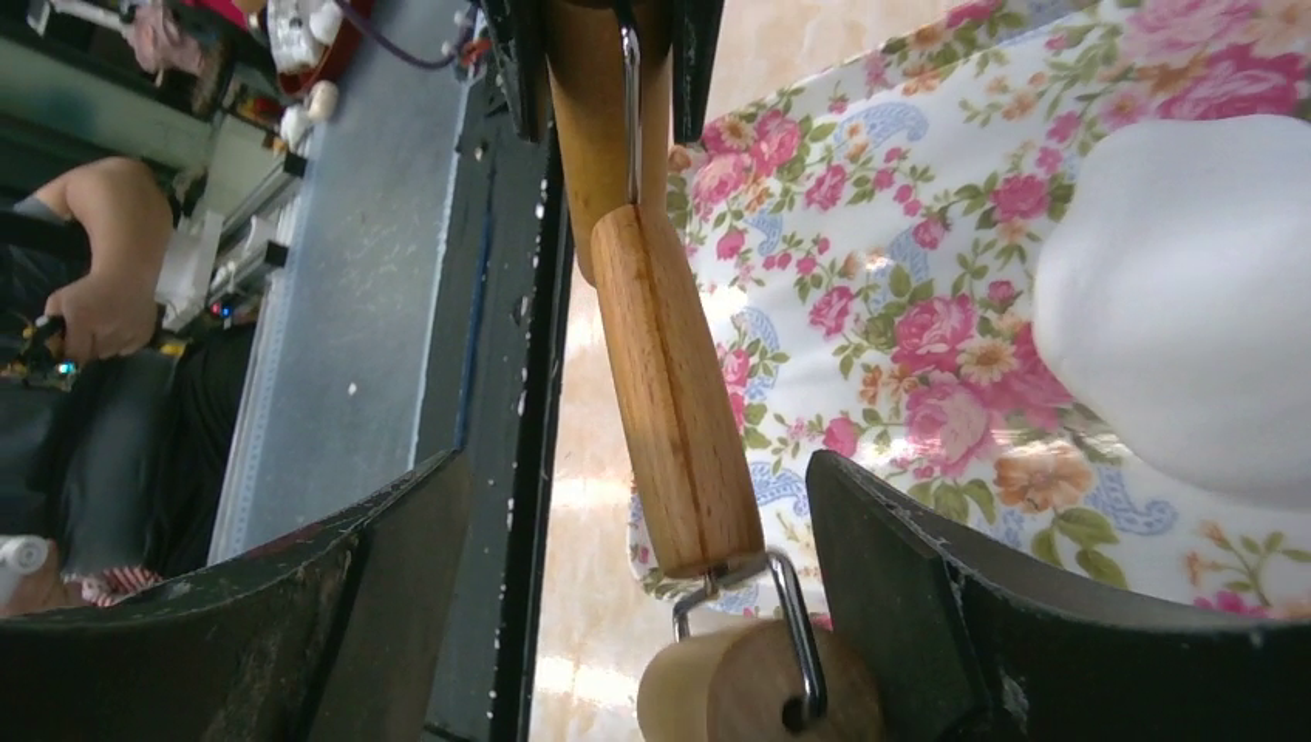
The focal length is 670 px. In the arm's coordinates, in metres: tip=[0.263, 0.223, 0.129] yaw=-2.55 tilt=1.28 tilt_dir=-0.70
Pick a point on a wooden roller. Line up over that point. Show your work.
Wooden roller: pixel (730, 671)
Going straight down, the gripper lands at: (638, 467)
Error right in the image: about 0.035 m
Error up in the image: about -0.038 m
Image right, in the arm's axes = (cos(yaw), sin(yaw)) = (cos(-2.55), sin(-2.55)) = (-0.830, -0.558)
Image up, in the arm's axes = (-sin(yaw), cos(yaw)) = (0.558, -0.830)
Move = error right * image right + error up * image up = 0.035 * (-0.830, -0.558) + (-0.038) * (0.558, -0.830) = (-0.050, 0.012) m
Goal = tip + move = (0.263, 0.223) + (-0.050, 0.012) = (0.213, 0.235) m
Distance to move = sqrt((-0.050)^2 + 0.012^2) = 0.051 m
Lined up to begin with (within 0.02 m)? 0.051 >= 0.02, so no
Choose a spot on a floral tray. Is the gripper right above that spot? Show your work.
Floral tray: pixel (871, 194)
Going straight down, the gripper lands at: (638, 467)
Error right in the image: about 0.014 m
Error up in the image: about 0.118 m
Image right, in the arm's axes = (cos(yaw), sin(yaw)) = (cos(-2.55), sin(-2.55)) = (-0.830, -0.558)
Image up, in the arm's axes = (-sin(yaw), cos(yaw)) = (0.558, -0.830)
Move = error right * image right + error up * image up = 0.014 * (-0.830, -0.558) + 0.118 * (0.558, -0.830) = (0.054, -0.106) m
Goal = tip + move = (0.263, 0.223) + (0.054, -0.106) = (0.317, 0.117) m
Distance to move = sqrt(0.054^2 + (-0.106)^2) = 0.119 m
Lined up (within 0.02 m)? 0.119 >= 0.02, so no
